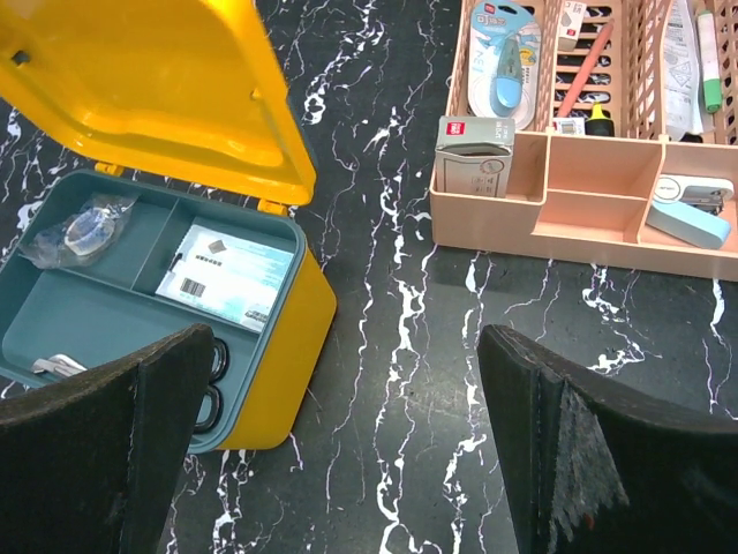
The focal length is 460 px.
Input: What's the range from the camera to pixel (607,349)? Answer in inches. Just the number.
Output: 14.4
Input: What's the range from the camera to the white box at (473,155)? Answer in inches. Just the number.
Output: 12.9
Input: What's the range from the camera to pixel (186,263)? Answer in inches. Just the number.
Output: 13.0
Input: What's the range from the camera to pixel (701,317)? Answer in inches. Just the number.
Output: 14.3
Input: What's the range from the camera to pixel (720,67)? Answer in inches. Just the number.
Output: 16.6
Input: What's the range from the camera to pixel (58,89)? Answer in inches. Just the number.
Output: 11.9
